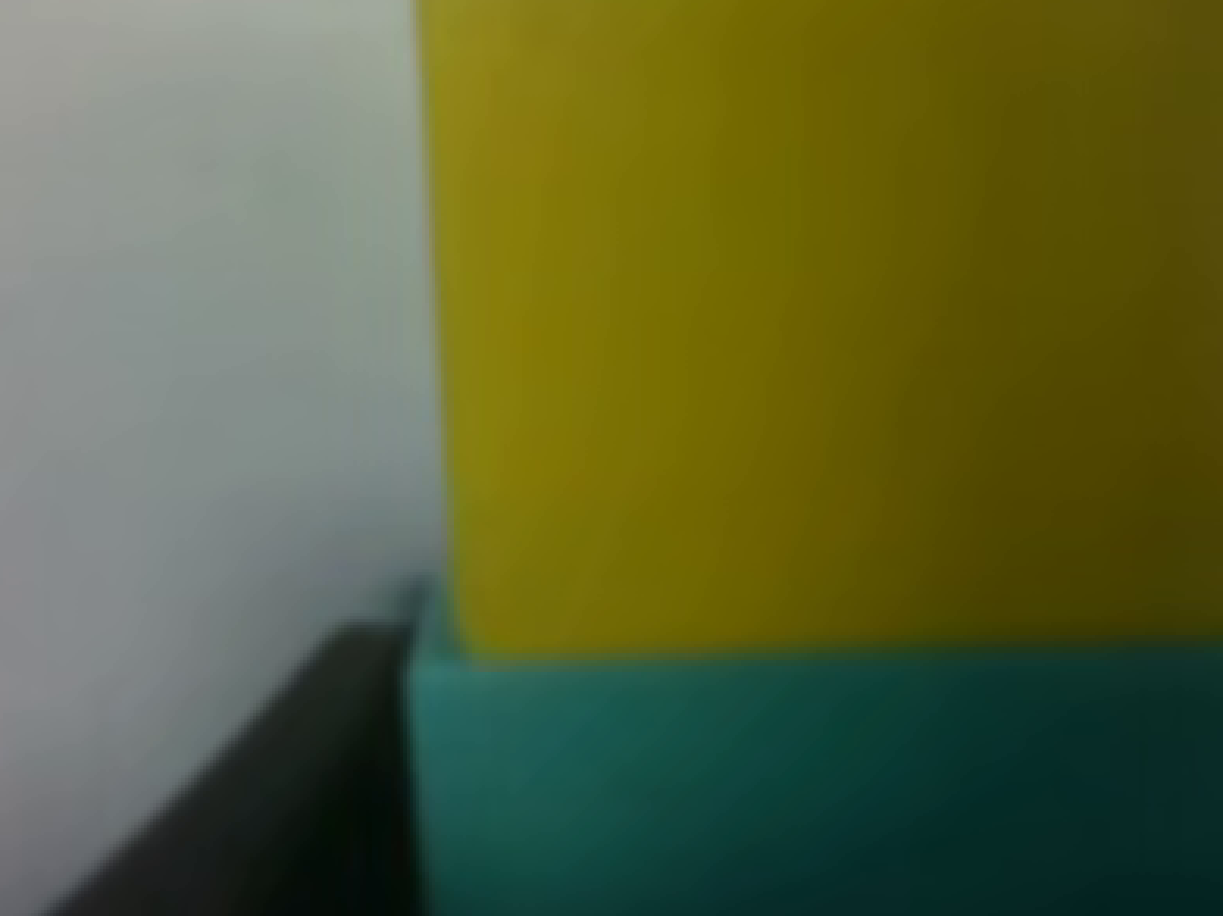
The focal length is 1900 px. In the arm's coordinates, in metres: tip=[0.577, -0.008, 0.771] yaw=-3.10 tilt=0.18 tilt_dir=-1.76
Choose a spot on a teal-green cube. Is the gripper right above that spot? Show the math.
Teal-green cube: pixel (836, 801)
Where the gripper would land: (756, 698)
Error right in the image ~ 0.001 m
Error up in the image ~ 0.006 m, after correcting for the viewing angle (in raw pixels, the point is below the landing spot)
Image right, in the arm's axes = (cos(yaw), sin(yaw)) = (cos(-3.10), sin(-3.10)) = (-0.999, -0.042)
Image up, in the arm's axes = (-sin(yaw), cos(yaw)) = (0.042, -0.999)
Move = error right * image right + error up * image up = 0.001 * (-0.999, -0.042) + 0.006 * (0.042, -0.999) = (-0.001, -0.006) m
New position = tip + move = (0.577, -0.008) + (-0.001, -0.006) = (0.576, -0.014) m
Distance to move = sqrt((-0.001)**2 + (-0.006)**2) = 0.006 m
Lined up (within 0.02 m)? 0.006 < 0.02, so yes
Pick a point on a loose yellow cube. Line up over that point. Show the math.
Loose yellow cube: pixel (883, 207)
Where the gripper would land: (756, 698)
Error right in the image ~ 0.004 m
Error up in the image ~ 0.037 m
Image right, in the arm's axes = (cos(yaw), sin(yaw)) = (cos(-3.10), sin(-3.10)) = (-0.999, -0.042)
Image up, in the arm's axes = (-sin(yaw), cos(yaw)) = (0.042, -0.999)
Move = error right * image right + error up * image up = 0.004 * (-0.999, -0.042) + 0.037 * (0.042, -0.999) = (-0.002, -0.037) m
New position = tip + move = (0.577, -0.008) + (-0.002, -0.037) = (0.575, -0.045) m
Distance to move = sqrt((-0.002)**2 + (-0.037)**2) = 0.037 m
Lined up before the move (within 0.02 m)? 0.037 >= 0.02, so no
